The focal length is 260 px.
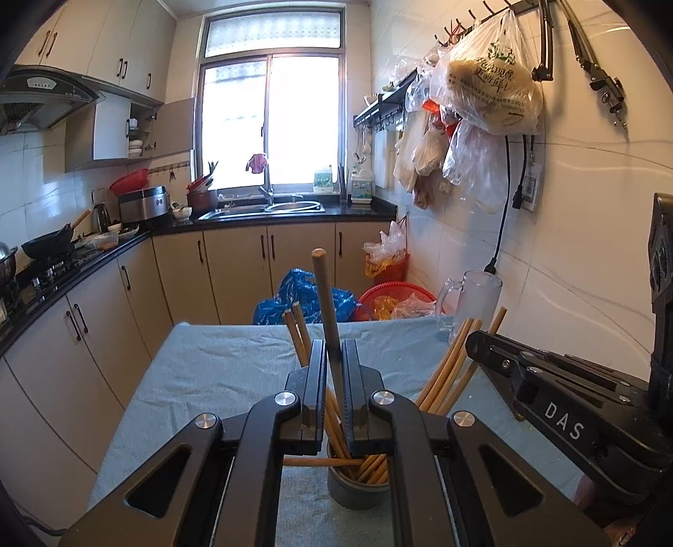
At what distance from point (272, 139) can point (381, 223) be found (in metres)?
1.07

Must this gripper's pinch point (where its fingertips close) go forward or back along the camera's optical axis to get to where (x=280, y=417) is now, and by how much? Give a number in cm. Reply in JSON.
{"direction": "back", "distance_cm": 5.9}

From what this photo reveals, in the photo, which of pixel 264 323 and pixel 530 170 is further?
pixel 264 323

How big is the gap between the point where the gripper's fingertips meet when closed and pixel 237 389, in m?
0.32

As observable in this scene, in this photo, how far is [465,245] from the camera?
2.557ft

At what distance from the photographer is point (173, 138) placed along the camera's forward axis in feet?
4.77

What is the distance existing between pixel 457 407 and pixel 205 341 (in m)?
0.48

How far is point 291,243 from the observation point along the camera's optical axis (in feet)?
4.54

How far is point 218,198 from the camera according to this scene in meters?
1.73

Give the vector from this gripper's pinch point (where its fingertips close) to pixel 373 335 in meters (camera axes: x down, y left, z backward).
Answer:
(0.078, -0.079, -0.386)

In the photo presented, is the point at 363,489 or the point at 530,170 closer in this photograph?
the point at 363,489

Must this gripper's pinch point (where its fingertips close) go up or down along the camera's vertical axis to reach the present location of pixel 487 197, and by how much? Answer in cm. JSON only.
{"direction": "up", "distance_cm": 24.8}

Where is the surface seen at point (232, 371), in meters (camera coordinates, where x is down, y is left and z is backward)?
(0.158, 0.176, -0.404)

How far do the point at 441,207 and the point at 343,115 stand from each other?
1233 mm

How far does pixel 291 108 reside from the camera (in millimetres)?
1619

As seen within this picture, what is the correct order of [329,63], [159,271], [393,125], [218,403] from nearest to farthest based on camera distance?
[218,403], [393,125], [159,271], [329,63]

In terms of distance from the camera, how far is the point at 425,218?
1052 millimetres

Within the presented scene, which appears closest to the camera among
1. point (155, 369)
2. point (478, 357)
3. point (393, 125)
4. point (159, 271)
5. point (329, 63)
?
point (478, 357)

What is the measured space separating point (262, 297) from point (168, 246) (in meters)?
0.65

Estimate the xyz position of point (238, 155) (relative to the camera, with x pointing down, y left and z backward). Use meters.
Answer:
(-0.954, 0.728, -1.709)

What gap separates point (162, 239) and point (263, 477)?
1.58 metres

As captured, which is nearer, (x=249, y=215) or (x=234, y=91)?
(x=249, y=215)

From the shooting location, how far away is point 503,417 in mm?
302

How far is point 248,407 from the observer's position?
33.8cm

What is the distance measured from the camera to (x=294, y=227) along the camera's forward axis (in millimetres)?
1354

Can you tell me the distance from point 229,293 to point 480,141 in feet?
4.68

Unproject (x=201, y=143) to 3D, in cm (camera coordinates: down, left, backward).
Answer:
(-105.2, 102.5, -159.8)
